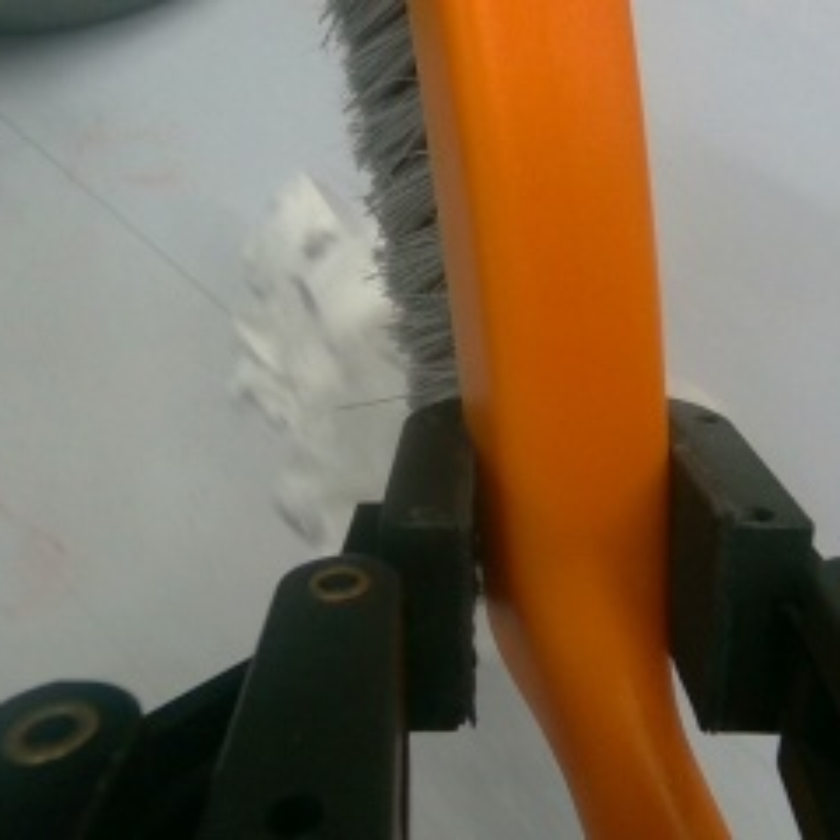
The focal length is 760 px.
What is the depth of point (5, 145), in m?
0.297
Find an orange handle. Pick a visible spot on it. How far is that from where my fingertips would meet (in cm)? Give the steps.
Where the fingertips would meet: pixel (552, 463), depth ~ 11.2 cm
Orange handle: pixel (526, 64), depth ~ 7.9 cm
Ahead = object depth - fingertip depth = 7.9 - 11.2 = -3.3 cm
Right of the fingertips ~ -0.5 cm
Down from the fingertips ~ -4.3 cm
Total distance = sqrt(ahead**2 + right**2 + down**2) = sqrt((-3.3)**2 + (-0.5)**2 + (-4.3)**2) = 5.4 cm
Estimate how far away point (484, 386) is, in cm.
8.7
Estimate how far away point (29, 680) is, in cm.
20.8
